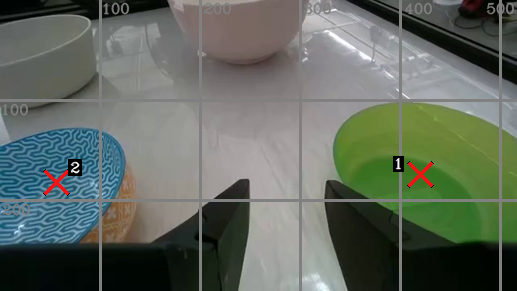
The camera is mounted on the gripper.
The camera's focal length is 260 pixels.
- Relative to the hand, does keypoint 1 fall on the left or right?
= right
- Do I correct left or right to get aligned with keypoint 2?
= left
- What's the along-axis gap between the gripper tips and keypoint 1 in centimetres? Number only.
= 9.4
